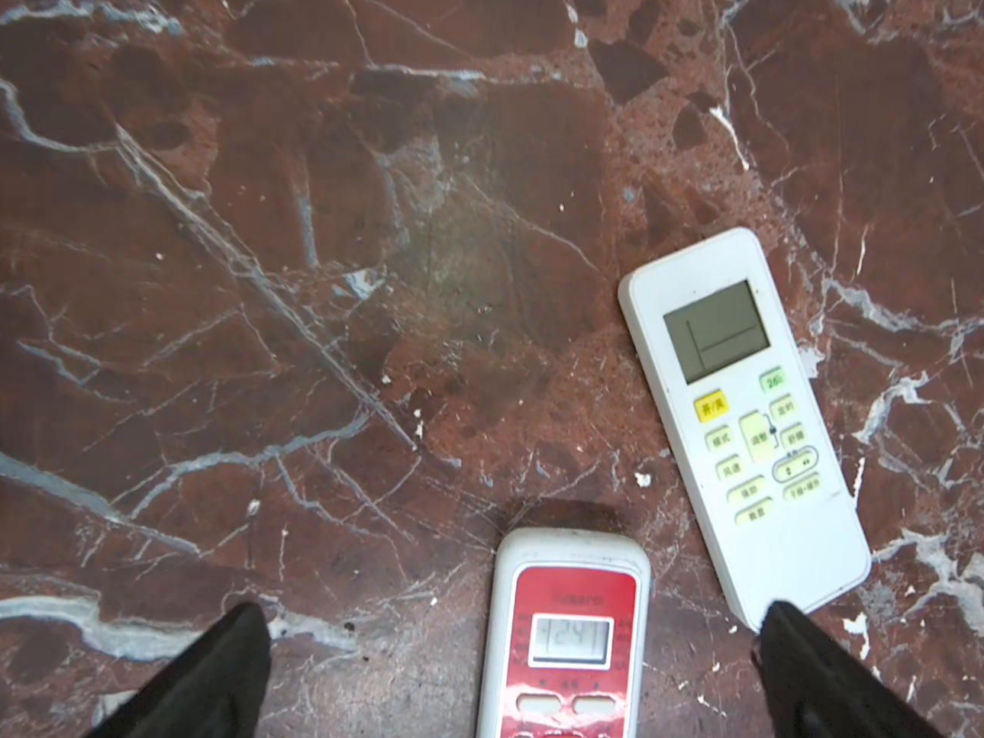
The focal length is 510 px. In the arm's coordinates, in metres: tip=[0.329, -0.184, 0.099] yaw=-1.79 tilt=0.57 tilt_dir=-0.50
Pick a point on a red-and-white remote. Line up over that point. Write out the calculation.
Red-and-white remote: at (559, 668)
Where the gripper would land: (462, 514)
Gap right in the picture ≈ 0.032 m
Gap up in the picture ≈ -0.045 m
Picture right, in the arm's axes = (cos(yaw), sin(yaw)) = (cos(-1.79), sin(-1.79)) = (-0.217, -0.976)
Picture up, in the arm's axes = (-sin(yaw), cos(yaw)) = (0.976, -0.217)
Move = gap right · picture right + gap up · picture up = 0.032 · (-0.217, -0.976) + (-0.045) · (0.976, -0.217) = (-0.051, -0.021) m
New position = tip + move = (0.329, -0.184) + (-0.051, -0.021) = (0.278, -0.205) m
Distance to move = √((-0.051)² + (-0.021)²) = 0.055 m
Lined up before the move (within 0.02 m)? 0.055 ≥ 0.02, so no
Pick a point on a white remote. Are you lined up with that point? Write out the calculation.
White remote: at (746, 424)
Where the gripper would land: (462, 514)
Gap right in the picture ≈ 0.099 m
Gap up in the picture ≈ 0.029 m
Picture right, in the arm's axes = (cos(yaw), sin(yaw)) = (cos(-1.79), sin(-1.79)) = (-0.217, -0.976)
Picture up, in the arm's axes = (-sin(yaw), cos(yaw)) = (0.976, -0.217)
Move = gap right · picture right + gap up · picture up = 0.099 · (-0.217, -0.976) + 0.029 · (0.976, -0.217) = (0.007, -0.103) m
New position = tip + move = (0.329, -0.184) + (0.007, -0.103) = (0.336, -0.287) m
Distance to move = √(0.007² + (-0.103)²) = 0.103 m
Lined up (within 0.02 m)? 0.103 ≥ 0.02, so no
